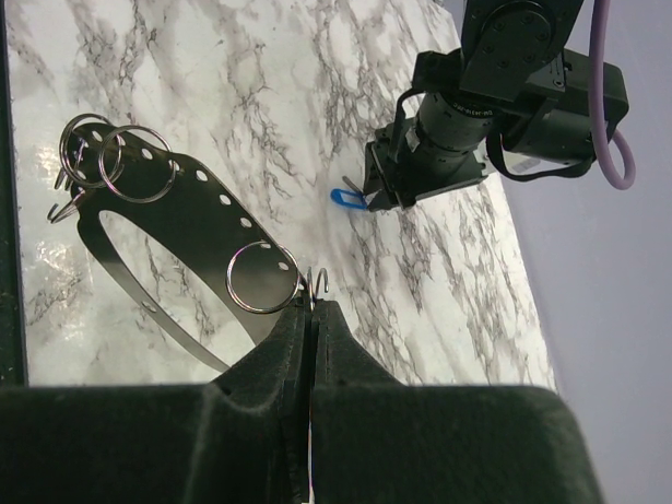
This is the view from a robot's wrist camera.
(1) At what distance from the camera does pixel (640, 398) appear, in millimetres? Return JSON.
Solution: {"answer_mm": 629}
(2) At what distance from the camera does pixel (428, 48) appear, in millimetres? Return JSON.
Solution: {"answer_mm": 716}
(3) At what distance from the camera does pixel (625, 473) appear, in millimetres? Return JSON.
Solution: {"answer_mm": 644}
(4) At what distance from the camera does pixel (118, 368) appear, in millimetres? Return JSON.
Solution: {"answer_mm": 274}
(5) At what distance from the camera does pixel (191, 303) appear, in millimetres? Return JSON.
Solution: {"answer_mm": 320}
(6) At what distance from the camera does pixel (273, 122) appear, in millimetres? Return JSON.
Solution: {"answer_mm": 427}
